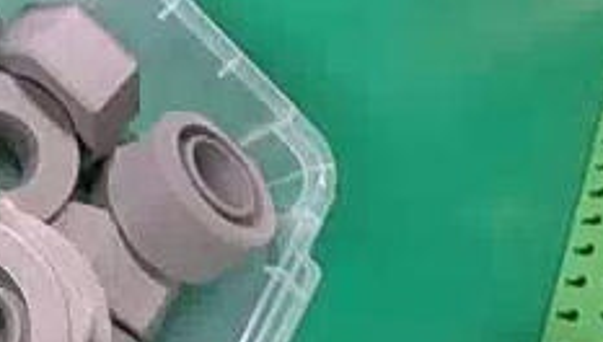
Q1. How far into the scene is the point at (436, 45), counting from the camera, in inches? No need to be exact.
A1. 28 in.

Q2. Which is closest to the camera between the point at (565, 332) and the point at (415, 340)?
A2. The point at (415, 340).

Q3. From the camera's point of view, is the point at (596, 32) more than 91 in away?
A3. No.

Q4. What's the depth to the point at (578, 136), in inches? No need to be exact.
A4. 35 in.

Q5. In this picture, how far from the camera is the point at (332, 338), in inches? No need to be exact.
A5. 21 in.

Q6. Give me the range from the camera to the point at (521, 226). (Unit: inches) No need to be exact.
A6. 30 in.

